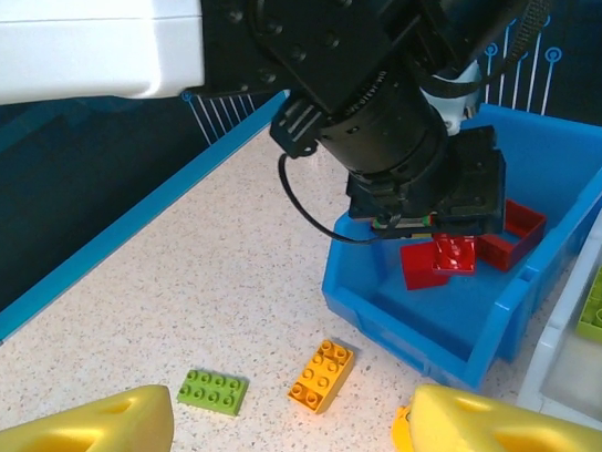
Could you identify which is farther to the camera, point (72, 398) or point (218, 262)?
point (218, 262)

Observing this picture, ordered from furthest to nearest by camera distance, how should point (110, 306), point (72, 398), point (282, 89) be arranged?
1. point (110, 306)
2. point (72, 398)
3. point (282, 89)

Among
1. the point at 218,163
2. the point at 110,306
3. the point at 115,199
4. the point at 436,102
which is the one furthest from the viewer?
the point at 218,163

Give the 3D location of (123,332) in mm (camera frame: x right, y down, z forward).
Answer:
(-206, 124, 488)

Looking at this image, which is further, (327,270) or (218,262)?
(218,262)

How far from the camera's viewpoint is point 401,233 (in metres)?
0.293

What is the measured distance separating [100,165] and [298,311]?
380 mm

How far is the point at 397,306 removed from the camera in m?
0.425

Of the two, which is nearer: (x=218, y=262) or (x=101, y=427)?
(x=101, y=427)

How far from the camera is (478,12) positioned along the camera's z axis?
0.195 m

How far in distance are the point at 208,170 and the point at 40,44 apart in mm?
579

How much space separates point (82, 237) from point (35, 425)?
0.636m

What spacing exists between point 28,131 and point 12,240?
0.489 feet

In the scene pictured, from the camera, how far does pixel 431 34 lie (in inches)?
7.76

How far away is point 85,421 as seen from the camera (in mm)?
70

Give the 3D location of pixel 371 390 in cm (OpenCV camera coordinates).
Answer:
(6.1, 14.3, 37.4)

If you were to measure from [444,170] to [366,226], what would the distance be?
14.2 centimetres

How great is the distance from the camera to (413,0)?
0.602 feet

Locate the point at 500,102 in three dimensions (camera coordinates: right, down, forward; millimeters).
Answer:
(267, -165, 596)

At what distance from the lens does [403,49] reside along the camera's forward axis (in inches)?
7.75

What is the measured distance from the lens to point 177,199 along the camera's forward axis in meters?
0.648

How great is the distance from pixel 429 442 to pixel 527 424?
0.063 feet

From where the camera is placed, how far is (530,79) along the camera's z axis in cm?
55.1
